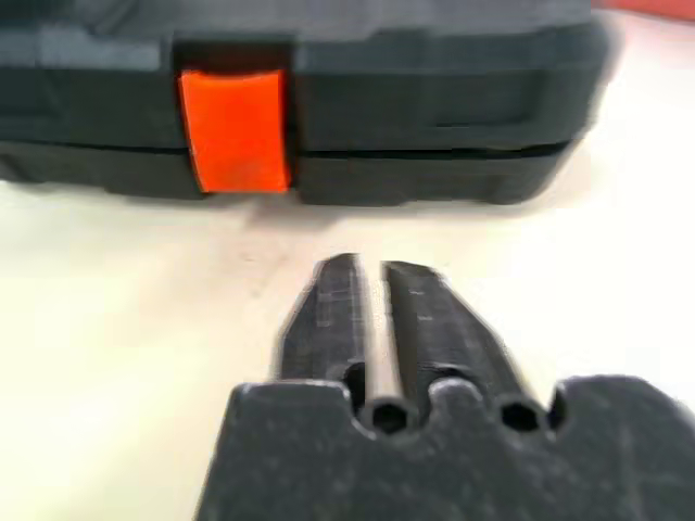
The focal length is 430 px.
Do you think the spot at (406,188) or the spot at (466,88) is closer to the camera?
The closer one is the spot at (466,88).

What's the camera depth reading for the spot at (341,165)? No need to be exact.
Approximately 0.13 metres.

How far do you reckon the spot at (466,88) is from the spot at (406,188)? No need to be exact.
About 0.04 metres.

